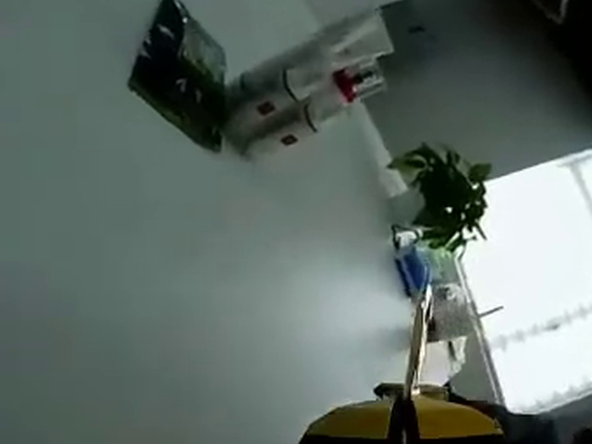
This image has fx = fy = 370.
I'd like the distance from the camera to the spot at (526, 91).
2.409 m
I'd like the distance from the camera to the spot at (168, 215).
0.246 m
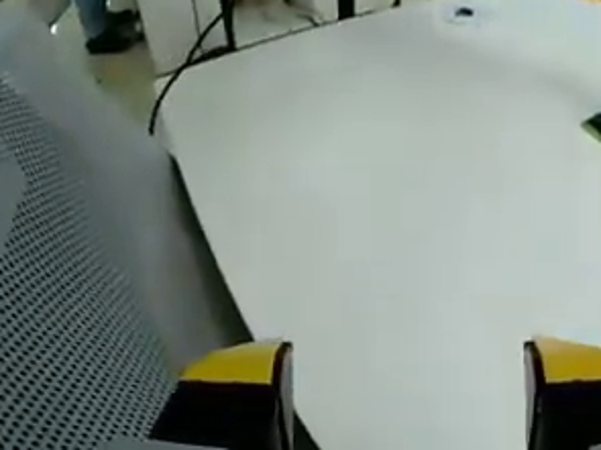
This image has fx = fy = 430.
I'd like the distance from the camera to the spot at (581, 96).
0.337 m
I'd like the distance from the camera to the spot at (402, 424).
0.191 m
